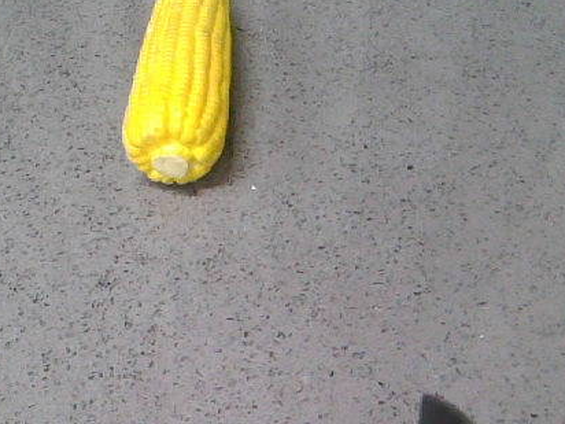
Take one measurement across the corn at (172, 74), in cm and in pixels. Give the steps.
Actual size: about 4.9 cm
Opposite edges: (137, 68), (231, 86)
Size in pixels = sqrt((231 - 137)^2 + (86 - 68)^2) = 96 px
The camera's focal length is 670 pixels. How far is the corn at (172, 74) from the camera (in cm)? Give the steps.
Depth = focal length * actual size / size in pixels = 670 * 4.9 / 96 = 34.2 cm
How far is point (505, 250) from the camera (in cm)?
32.4
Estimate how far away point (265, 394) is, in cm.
28.1
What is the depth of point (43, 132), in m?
0.38
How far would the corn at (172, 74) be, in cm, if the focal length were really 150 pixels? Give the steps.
Depth = focal length * actual size / size in pixels = 150 * 4.9 / 96 = 7.7 cm
